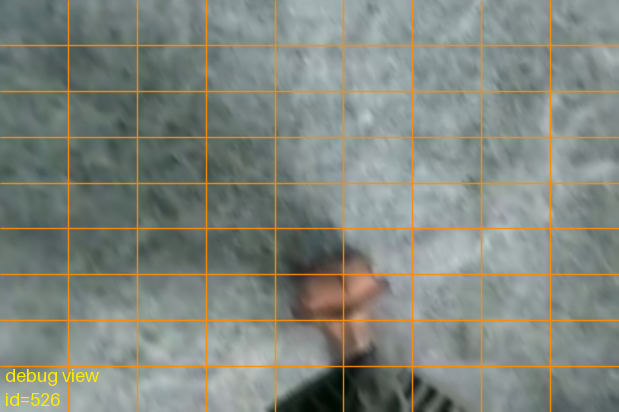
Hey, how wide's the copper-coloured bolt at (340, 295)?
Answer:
The copper-coloured bolt at (340, 295): about 2.0 cm.
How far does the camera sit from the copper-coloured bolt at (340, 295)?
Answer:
Roughly 14.1 cm.
